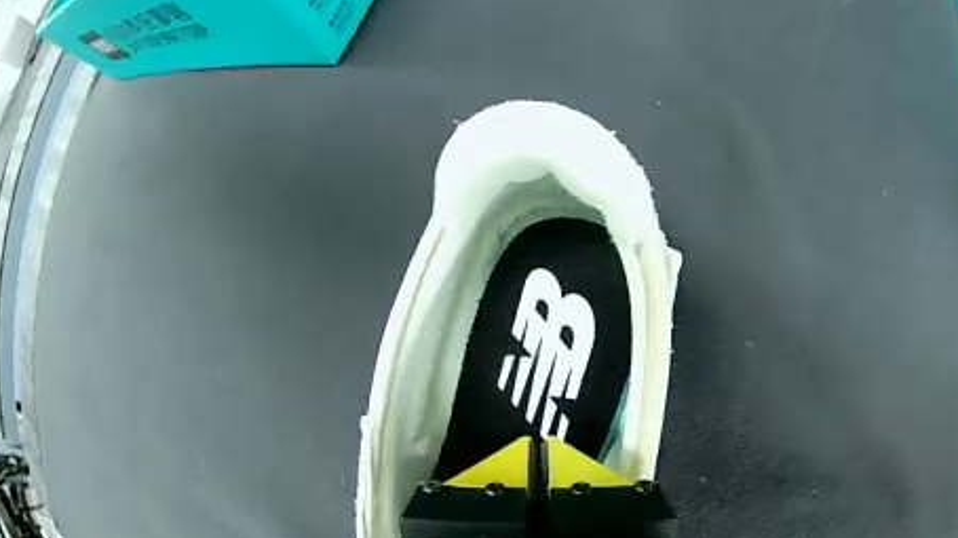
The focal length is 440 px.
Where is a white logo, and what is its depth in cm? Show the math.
Position in the image: (553, 321)
Opposite edges: (528, 420), (563, 296)
Size in the image = √((563 − 528)² + (420 − 296)²) = 129 px
Actual size ≈ 4.4 cm
Distance = focal length × actual size / size in the image = 440 × 4.4 / 129 = 15.0 cm
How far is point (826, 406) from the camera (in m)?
0.171
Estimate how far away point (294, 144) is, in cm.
22.2
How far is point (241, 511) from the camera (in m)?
0.205
